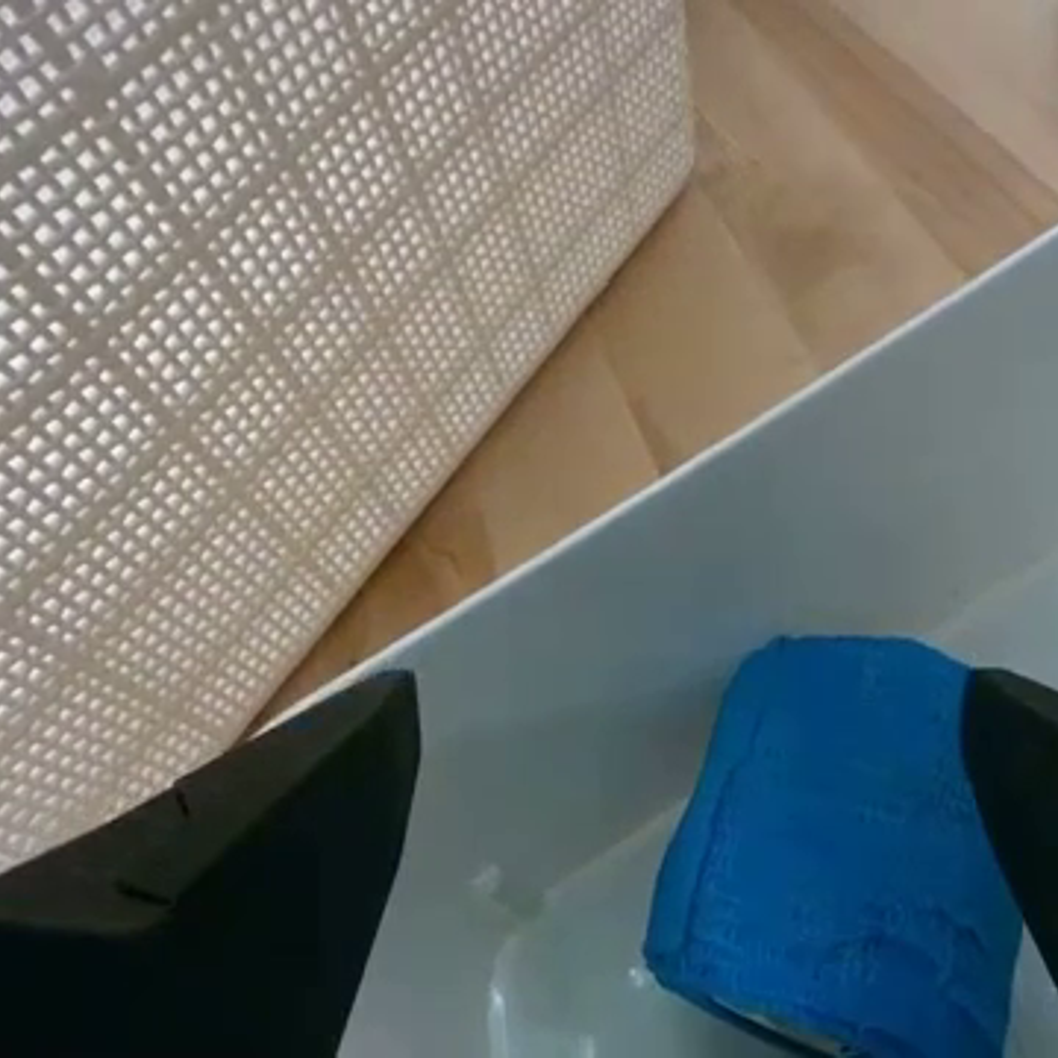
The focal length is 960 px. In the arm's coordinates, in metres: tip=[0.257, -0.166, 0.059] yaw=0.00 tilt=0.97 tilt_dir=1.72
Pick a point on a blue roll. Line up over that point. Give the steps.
Blue roll: pixel (839, 839)
Where the gripper would land: (731, 799)
Error right in the image ≈ 0.014 m
Error up in the image ≈ -0.007 m
Image right, in the arm's axes = (cos(yaw), sin(yaw)) = (cos(0.00), sin(0.00)) = (1.000, 0.000)
Image up, in the arm's axes = (-sin(yaw), cos(yaw)) = (0.000, 1.000)
Move = error right × image right + error up × image up = 0.014 × (1.000, 0.000) + (-0.007) × (0.000, 1.000) = (0.014, -0.007) m
Target = tip + move = (0.257, -0.166) + (0.014, -0.007) = (0.271, -0.173) m
Distance to move = √(0.014² + (-0.007)²) = 0.016 m
Lined up already (within 0.02 m)? 0.016 < 0.02, so yes
